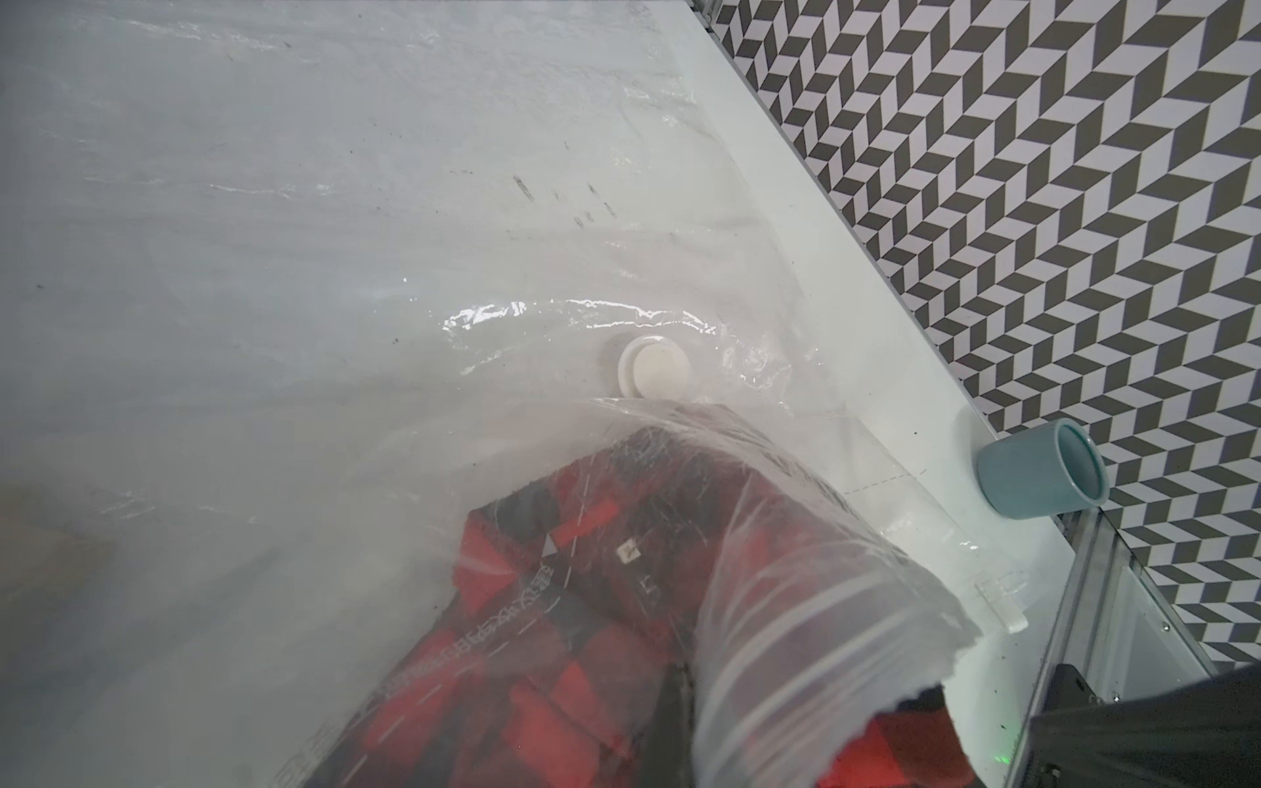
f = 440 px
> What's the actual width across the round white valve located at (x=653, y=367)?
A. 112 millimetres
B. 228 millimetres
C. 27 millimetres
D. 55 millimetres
D
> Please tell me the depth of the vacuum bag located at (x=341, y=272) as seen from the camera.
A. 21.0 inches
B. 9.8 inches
B
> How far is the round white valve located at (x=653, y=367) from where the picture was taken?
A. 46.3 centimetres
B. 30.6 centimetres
B
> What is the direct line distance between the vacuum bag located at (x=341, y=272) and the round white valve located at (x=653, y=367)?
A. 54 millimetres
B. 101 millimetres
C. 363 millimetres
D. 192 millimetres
D
